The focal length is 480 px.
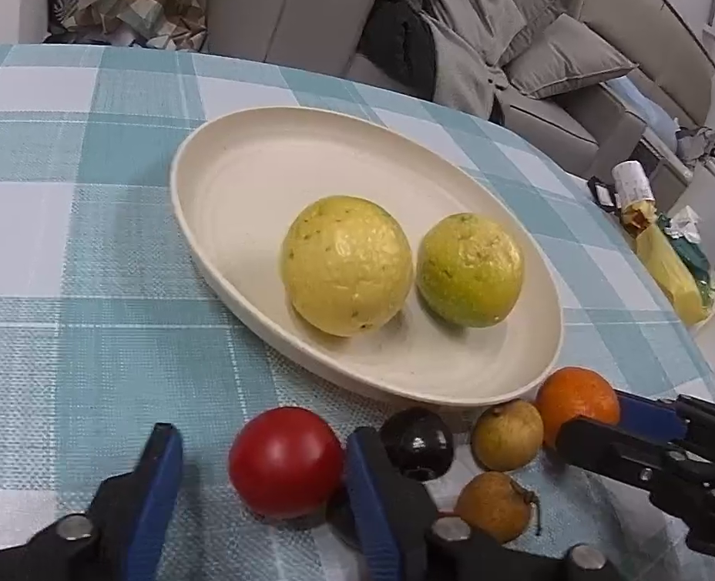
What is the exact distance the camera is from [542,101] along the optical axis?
138.9 cm

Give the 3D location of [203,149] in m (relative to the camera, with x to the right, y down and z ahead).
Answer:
(-0.070, -0.067, 0.206)

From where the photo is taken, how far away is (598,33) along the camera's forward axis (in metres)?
1.759

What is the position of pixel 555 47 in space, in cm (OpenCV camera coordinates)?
(66.6, -76.5, 128.1)

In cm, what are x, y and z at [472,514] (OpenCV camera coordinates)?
(4.0, 7.0, 13.8)

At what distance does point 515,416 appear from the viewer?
6.42 inches

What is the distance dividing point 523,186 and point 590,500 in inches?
11.57

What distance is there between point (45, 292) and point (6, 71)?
0.221m

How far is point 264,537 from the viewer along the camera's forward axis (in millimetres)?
122

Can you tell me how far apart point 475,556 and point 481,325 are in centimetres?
13.1

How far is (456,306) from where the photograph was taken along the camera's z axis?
0.635 feet

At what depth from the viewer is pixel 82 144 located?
21.0cm

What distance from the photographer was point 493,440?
0.161m

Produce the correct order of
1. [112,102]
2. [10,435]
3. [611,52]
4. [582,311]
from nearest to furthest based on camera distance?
[10,435], [112,102], [582,311], [611,52]

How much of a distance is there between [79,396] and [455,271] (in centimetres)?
14.6

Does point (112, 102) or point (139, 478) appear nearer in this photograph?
point (139, 478)

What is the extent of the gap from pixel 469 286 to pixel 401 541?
0.124 metres

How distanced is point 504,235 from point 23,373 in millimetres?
190

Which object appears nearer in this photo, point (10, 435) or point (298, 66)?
point (10, 435)

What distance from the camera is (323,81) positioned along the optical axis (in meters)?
0.395

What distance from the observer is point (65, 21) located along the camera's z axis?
1097 mm

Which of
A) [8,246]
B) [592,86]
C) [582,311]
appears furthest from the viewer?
[592,86]

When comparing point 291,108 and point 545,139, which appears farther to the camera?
point 545,139
